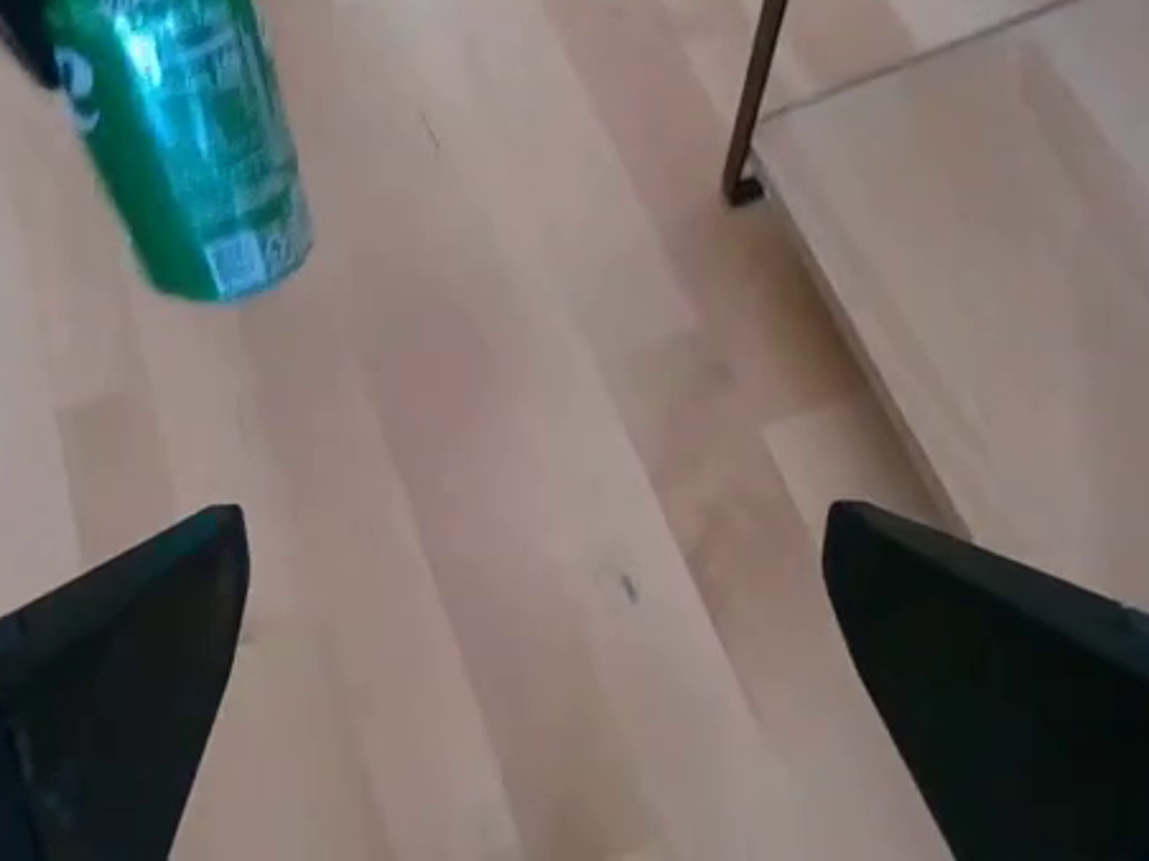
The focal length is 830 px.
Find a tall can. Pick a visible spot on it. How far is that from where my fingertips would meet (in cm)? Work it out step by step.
Where the fingertips would meet: at (546, 547), depth ≈ 10.9 cm
Tall can: at (146, 3), depth ≈ 21.6 cm
Forward = object depth - fingertip depth = 21.6 - 10.9 = 10.7 cm
Right of the fingertips ≈ -9.5 cm
Down from the fingertips ≈ -12.4 cm
Total distance = sqrt(forward^2 + right^2 + down^2) = sqrt(10.7^2 + (-9.5)^2 + (-12.4)^2) = 18.9 cm
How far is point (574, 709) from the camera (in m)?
0.304
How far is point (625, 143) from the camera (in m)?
0.372
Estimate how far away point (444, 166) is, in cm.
38.4
